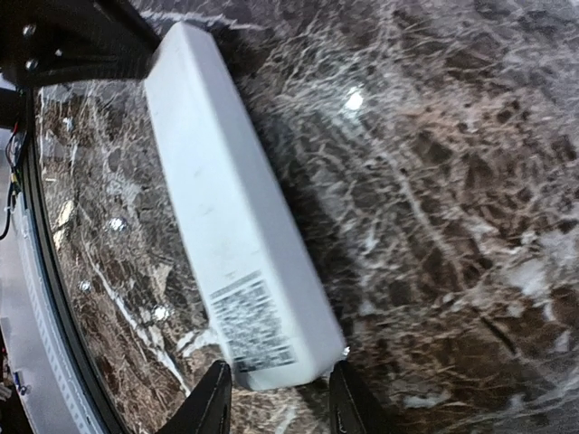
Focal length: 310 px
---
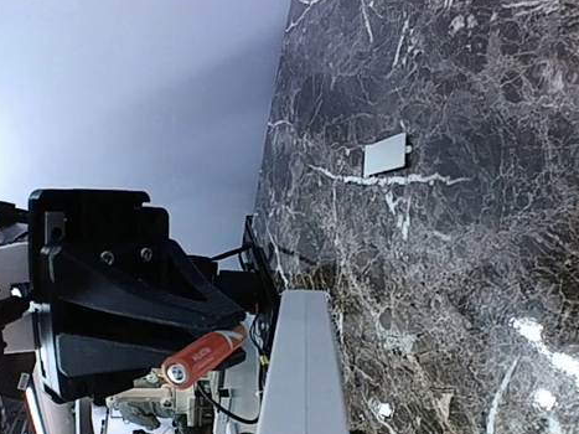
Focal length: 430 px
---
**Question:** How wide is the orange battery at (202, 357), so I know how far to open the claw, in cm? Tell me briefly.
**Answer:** Looks like 1.1 cm.

